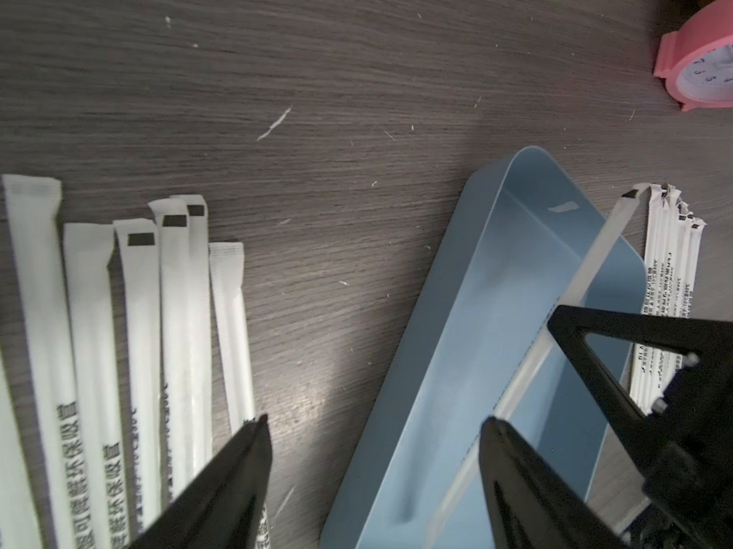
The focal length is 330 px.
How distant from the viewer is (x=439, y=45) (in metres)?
0.200

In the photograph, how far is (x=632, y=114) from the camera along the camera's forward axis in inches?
12.15

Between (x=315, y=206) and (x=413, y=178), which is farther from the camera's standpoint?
(x=413, y=178)

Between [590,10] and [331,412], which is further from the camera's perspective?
[590,10]

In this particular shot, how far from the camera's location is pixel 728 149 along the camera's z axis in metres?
0.423

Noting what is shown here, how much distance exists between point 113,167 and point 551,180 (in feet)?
0.776

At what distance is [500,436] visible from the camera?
0.081m

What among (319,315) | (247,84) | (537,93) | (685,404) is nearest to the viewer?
(685,404)

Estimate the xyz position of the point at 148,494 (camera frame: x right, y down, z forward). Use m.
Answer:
(-0.097, 0.091, 0.151)

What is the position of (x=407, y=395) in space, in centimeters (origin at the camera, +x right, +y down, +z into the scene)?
(2.2, 5.9, 17.6)

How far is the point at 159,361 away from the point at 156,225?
5.6 centimetres

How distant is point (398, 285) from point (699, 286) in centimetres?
44.9

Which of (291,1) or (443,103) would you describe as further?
(443,103)

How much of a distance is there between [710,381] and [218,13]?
9.27 inches

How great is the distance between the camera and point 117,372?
14.5 cm

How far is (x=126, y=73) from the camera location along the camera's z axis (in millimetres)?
131

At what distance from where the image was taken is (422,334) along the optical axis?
0.189 meters

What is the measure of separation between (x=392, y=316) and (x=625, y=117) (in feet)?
0.976

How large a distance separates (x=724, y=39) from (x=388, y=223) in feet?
1.077

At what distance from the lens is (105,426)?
14.1cm

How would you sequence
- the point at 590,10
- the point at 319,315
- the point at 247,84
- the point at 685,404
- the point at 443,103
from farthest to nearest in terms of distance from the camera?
1. the point at 590,10
2. the point at 443,103
3. the point at 319,315
4. the point at 247,84
5. the point at 685,404

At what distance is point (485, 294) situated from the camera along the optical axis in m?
0.230

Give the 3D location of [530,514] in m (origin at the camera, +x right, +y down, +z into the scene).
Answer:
(0.031, 0.042, 0.064)
